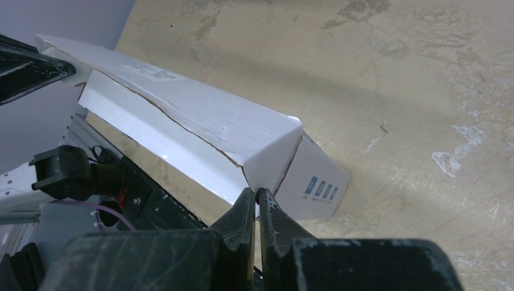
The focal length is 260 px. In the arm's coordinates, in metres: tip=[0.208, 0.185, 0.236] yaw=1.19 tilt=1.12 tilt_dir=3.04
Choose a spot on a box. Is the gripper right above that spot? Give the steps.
Box: pixel (240, 145)
Where the gripper would land: (300, 199)
Offset right in the picture ≈ -0.003 m
Offset up in the picture ≈ 0.026 m
Picture right, in the arm's axes = (cos(yaw), sin(yaw)) = (cos(1.19), sin(1.19)) = (0.372, 0.928)
Picture up, in the arm's axes = (-sin(yaw), cos(yaw)) = (-0.928, 0.372)
Move = offset right × picture right + offset up × picture up = -0.003 × (0.372, 0.928) + 0.026 × (-0.928, 0.372) = (-0.025, 0.007) m
Target = tip + move = (0.208, 0.185) + (-0.025, 0.007) = (0.183, 0.192) m
Distance to move = √((-0.025)² + 0.007²) = 0.026 m
Lined up (within 0.02 m)? 0.026 ≥ 0.02, so no
